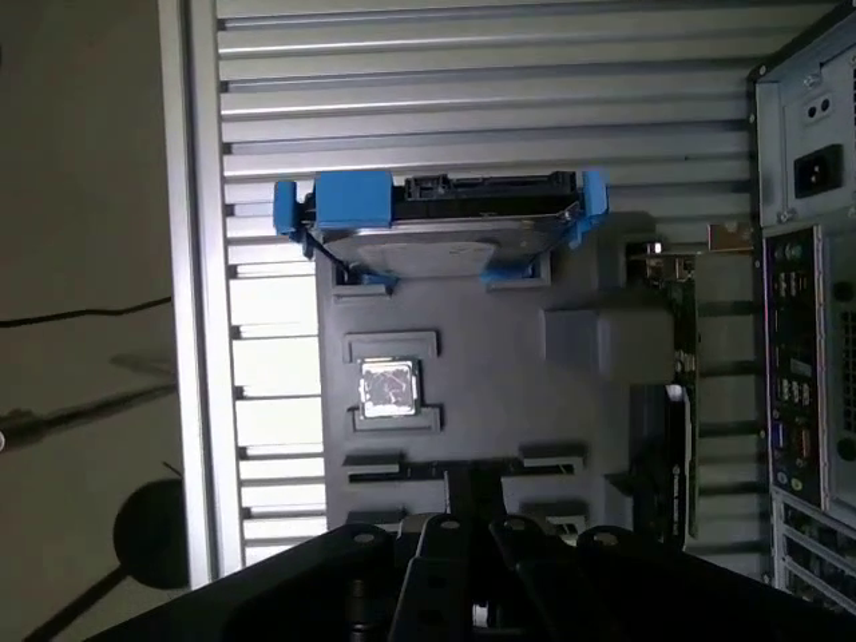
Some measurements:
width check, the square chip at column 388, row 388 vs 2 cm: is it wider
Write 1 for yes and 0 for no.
1
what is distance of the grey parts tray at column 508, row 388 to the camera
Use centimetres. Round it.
Estimated at 33 cm.
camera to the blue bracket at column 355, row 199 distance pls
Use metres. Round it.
It's roughly 0.18 m from the lens.
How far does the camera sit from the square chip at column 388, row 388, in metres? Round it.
I'd say 0.32 m.
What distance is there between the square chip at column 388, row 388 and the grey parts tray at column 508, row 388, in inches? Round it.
It comes to 3 in.
